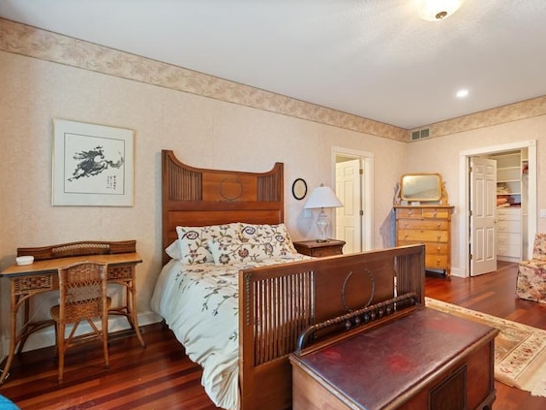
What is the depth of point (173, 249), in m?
2.883
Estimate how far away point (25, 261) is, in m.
2.174
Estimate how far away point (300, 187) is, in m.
4.039
